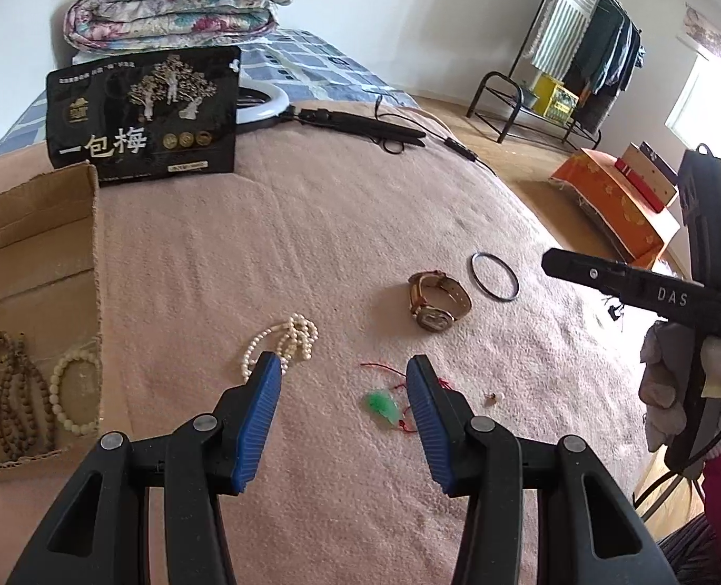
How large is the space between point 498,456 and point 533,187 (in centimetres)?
166.9

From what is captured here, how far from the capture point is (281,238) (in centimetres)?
29.9

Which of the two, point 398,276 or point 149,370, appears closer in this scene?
point 149,370

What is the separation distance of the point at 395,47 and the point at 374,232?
1714 millimetres

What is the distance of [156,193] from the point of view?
0.290m

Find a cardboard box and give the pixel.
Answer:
(43, 242)

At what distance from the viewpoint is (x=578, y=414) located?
27.3 cm

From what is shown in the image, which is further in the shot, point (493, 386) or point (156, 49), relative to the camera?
point (156, 49)

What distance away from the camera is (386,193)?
0.394 meters

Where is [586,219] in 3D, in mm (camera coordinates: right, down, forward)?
(1223, -376, 1406)

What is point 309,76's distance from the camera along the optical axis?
66.6cm

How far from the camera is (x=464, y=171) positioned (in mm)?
497

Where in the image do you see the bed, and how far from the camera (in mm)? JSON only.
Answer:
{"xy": [341, 221], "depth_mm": 336}

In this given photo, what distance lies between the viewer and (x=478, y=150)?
145.5cm

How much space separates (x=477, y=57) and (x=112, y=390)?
237.5cm

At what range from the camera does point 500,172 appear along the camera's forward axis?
53.52 inches

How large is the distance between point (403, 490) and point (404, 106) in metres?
0.684

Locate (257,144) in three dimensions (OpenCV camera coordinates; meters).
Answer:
(-0.137, -0.200, 0.391)

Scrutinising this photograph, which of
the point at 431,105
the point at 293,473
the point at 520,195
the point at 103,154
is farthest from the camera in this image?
the point at 431,105
